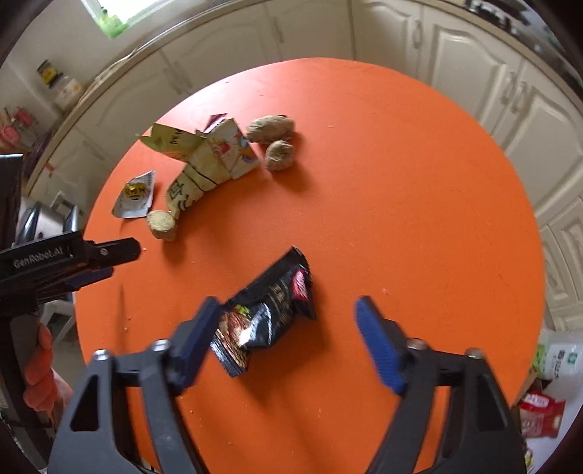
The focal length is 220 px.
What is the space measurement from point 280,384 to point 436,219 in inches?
6.18

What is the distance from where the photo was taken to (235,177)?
0.186 metres

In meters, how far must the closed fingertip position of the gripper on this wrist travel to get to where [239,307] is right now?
0.029

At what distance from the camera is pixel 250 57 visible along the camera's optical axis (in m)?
0.672

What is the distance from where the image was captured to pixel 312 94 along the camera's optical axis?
0.215 m

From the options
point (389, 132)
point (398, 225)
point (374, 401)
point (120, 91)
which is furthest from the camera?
point (120, 91)

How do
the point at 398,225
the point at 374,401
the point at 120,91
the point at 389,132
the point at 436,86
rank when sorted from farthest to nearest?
the point at 436,86 > the point at 120,91 > the point at 389,132 > the point at 398,225 > the point at 374,401

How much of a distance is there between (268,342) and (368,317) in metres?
0.054

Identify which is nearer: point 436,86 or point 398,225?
point 398,225

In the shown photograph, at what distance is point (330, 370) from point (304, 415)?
37mm

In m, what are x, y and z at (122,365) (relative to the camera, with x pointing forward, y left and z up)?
(0.062, 0.066, -0.051)

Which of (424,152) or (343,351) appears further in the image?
(424,152)

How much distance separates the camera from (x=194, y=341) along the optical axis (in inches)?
3.07

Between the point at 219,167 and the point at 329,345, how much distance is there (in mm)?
158

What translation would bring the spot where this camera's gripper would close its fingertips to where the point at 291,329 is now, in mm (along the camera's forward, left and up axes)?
(6, -2, -20)

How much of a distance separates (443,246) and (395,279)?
46 mm

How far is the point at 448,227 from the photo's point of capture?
5.26 inches

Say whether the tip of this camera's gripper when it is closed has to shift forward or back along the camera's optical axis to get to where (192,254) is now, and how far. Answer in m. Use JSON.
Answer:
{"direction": "forward", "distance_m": 0.042}

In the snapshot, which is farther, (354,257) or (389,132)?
(389,132)

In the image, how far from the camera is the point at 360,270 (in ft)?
0.456

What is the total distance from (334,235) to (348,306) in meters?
0.048

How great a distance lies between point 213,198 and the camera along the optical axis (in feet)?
0.612

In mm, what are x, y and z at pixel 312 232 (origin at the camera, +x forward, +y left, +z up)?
(156, -18, 5)

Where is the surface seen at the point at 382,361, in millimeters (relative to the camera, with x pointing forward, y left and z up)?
(75, -38, -49)

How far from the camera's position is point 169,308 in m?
0.159

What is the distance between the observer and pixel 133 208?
210mm

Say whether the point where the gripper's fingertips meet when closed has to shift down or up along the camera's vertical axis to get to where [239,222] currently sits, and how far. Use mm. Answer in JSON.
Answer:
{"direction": "up", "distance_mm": 50}
